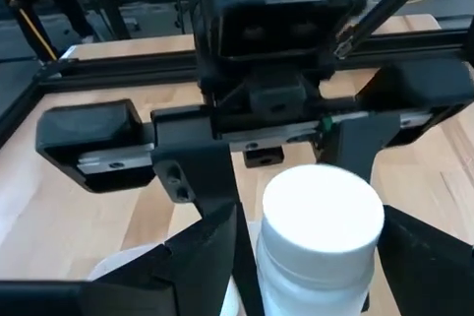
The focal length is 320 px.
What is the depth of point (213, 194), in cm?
12.7
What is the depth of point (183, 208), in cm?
35.9
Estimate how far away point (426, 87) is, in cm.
14.1
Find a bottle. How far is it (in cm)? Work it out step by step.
Location: (322, 205)
Edge pixels: (256, 245), (372, 261)
Apparent size = √((372 - 256)² + (261 - 245)²) = 117 px
Actual size ≈ 3.6 cm
Distance from the camera = focal length × actual size / apparent size = 320 × 3.6 / 117 = 9.8 cm
